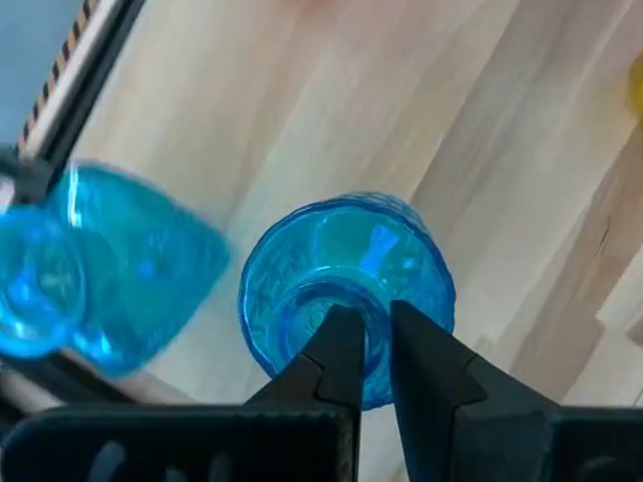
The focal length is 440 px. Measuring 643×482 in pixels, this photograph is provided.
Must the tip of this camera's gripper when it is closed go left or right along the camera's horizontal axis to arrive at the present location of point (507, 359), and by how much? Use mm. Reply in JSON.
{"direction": "right", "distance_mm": 110}

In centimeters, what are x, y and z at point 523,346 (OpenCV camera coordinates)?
(13.5, 7.0, 28.3)

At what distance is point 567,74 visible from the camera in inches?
10.82

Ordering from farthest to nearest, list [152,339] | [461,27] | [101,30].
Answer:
[101,30] → [461,27] → [152,339]

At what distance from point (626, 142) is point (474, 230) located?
0.112 meters

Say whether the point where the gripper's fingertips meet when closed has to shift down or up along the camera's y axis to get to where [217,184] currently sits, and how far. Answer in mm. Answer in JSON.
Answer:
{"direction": "up", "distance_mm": 54}

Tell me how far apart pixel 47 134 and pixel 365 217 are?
28.7cm

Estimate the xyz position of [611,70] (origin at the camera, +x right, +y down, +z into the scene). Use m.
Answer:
(0.188, -0.111, 0.271)

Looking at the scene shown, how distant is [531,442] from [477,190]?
26.4 cm

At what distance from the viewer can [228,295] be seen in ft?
0.869

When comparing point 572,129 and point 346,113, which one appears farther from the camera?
point 572,129

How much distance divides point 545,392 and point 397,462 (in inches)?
4.40

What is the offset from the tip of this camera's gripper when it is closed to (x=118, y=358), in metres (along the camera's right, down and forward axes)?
(-0.098, 0.028, 0.071)

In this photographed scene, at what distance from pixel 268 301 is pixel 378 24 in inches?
7.85

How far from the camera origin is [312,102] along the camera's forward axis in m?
0.254

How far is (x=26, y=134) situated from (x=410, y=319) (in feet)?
1.092

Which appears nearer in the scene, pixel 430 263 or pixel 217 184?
pixel 430 263

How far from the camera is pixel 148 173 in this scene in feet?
0.885

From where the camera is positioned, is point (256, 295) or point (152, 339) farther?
point (152, 339)

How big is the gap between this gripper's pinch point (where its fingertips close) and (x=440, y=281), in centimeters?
1.8

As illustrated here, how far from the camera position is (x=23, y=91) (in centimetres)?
126.2

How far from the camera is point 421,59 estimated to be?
24.5cm

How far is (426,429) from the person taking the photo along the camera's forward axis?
0.226 ft

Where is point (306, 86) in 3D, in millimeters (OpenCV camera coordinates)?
(-9, -90, 254)

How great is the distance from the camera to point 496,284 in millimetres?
284

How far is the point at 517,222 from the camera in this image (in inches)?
11.08

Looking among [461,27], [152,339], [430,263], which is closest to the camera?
[430,263]
